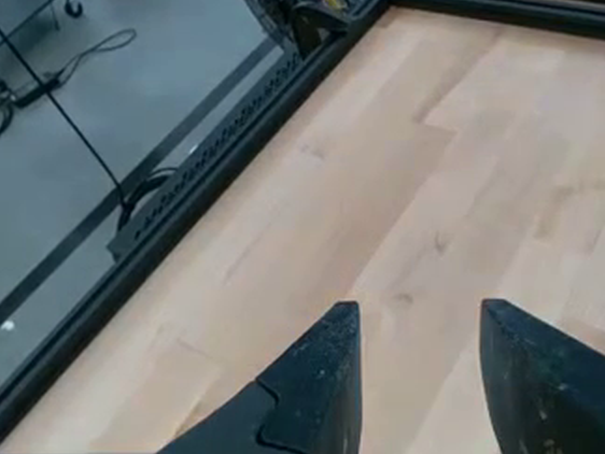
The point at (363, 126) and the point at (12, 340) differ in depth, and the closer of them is the point at (363, 126).
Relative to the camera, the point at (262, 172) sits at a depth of 0.54 m.
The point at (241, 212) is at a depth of 0.52 m.
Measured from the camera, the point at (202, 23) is 2.45 m away.
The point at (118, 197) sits 1.93 m from the camera.
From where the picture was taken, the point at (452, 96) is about 0.53 m away.
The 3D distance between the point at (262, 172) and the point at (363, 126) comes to 0.10 m.
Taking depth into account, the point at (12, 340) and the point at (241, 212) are 1.40 m apart.
